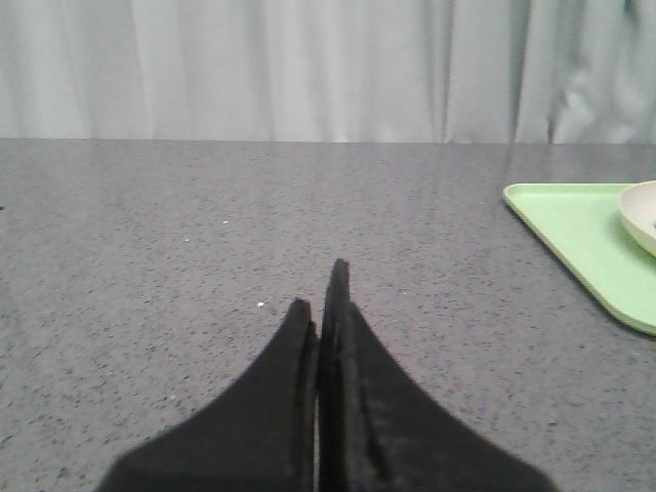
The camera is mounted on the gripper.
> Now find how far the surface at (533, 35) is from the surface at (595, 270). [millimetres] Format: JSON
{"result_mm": 412}
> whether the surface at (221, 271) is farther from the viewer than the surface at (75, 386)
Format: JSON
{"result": true}
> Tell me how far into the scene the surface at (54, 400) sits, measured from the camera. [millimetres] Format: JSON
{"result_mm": 292}
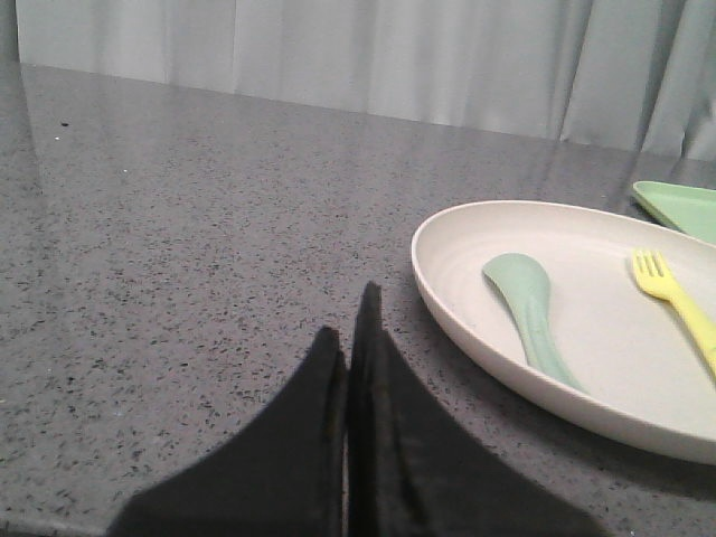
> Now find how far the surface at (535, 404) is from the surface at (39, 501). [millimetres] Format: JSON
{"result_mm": 179}
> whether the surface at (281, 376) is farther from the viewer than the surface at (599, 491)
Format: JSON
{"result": true}
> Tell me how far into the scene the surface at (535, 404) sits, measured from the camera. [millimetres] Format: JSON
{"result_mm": 225}
